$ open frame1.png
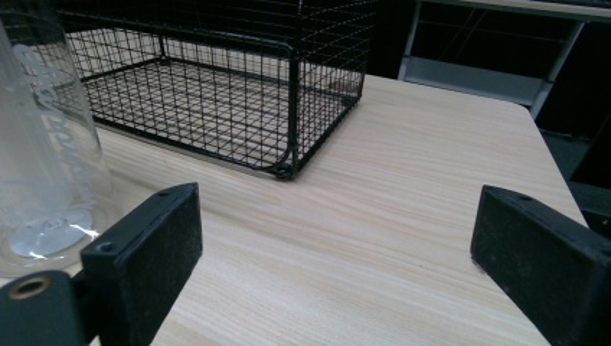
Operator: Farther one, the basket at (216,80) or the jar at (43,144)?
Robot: the basket
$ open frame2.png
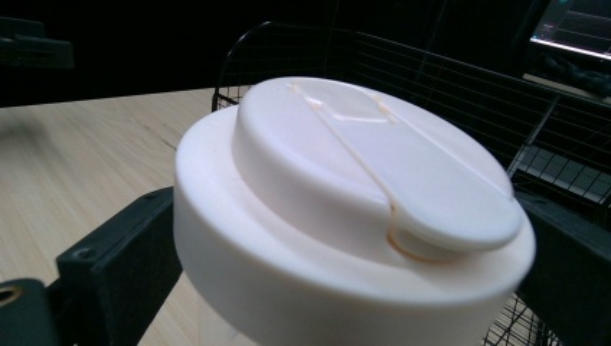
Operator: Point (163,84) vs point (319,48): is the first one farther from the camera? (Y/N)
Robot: N
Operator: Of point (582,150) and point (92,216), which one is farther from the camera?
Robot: point (582,150)
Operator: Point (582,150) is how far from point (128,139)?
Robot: 206.6 cm
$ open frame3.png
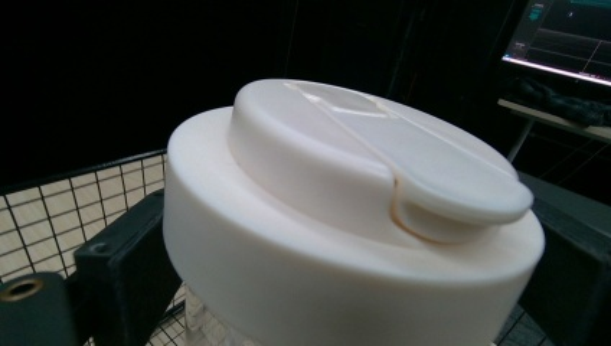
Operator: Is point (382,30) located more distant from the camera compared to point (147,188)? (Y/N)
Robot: Y
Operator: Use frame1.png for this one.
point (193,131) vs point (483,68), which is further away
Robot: point (483,68)
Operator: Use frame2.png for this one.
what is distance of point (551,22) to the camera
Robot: 144.8 cm
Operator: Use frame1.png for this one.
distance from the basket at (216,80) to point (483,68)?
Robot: 181.0 cm
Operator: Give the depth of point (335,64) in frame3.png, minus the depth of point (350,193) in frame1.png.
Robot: 119.1 cm
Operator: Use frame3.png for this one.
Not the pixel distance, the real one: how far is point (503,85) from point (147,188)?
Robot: 125.4 cm
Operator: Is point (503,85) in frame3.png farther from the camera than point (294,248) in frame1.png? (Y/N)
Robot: Y
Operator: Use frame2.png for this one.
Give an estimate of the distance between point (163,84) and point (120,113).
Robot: 83.8 cm
